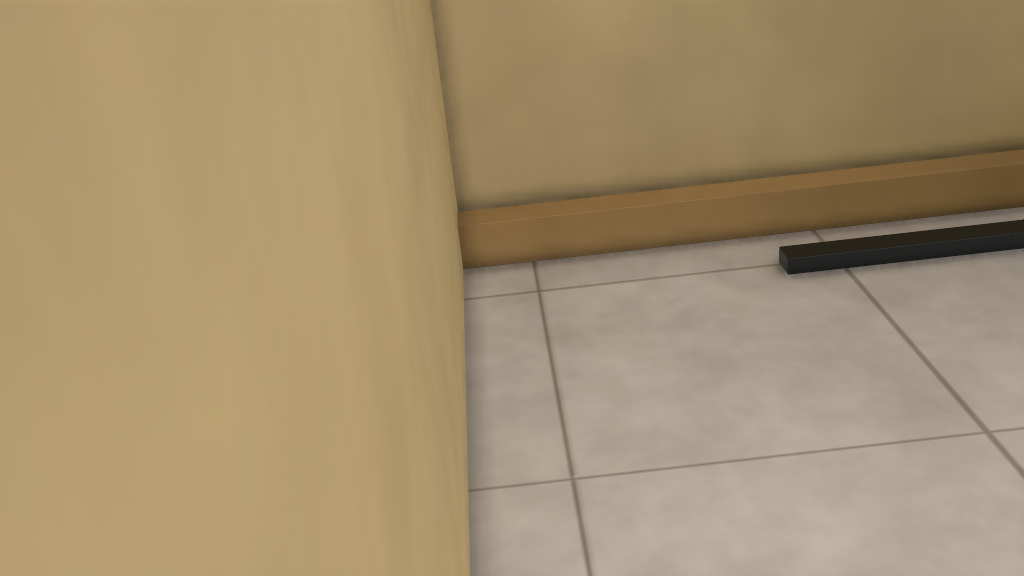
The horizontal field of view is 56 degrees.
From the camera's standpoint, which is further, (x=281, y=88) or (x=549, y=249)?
(x=549, y=249)

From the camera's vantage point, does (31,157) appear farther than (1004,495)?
No

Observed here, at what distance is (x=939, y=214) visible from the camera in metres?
2.034

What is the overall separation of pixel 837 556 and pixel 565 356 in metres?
0.616

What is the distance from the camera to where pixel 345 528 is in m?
0.437

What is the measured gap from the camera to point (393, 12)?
100.5cm

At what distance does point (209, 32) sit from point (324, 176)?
0.181 m

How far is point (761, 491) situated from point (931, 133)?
113.1 cm

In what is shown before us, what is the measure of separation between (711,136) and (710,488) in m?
0.952

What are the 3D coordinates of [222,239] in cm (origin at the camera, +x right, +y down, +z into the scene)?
(-8.9, -1.5, 29.4)

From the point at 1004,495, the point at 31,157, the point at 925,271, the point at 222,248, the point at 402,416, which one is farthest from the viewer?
the point at 925,271

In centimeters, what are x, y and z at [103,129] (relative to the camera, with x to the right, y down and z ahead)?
(-9.1, -3.5, 21.3)

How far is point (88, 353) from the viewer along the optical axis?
0.193 m

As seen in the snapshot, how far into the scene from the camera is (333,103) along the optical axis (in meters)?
0.540

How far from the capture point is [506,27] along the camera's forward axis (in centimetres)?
191.7

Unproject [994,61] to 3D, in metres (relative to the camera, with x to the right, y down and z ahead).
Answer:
(1.012, -0.475, 2.004)

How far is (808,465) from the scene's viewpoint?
1.344 meters

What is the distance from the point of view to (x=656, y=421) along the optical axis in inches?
57.99

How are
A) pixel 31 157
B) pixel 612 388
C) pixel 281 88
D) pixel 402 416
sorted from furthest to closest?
pixel 612 388 > pixel 402 416 > pixel 281 88 > pixel 31 157

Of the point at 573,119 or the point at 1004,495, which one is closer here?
the point at 1004,495

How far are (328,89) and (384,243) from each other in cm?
19.3

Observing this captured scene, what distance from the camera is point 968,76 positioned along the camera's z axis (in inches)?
79.36

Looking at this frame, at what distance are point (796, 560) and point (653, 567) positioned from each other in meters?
0.176
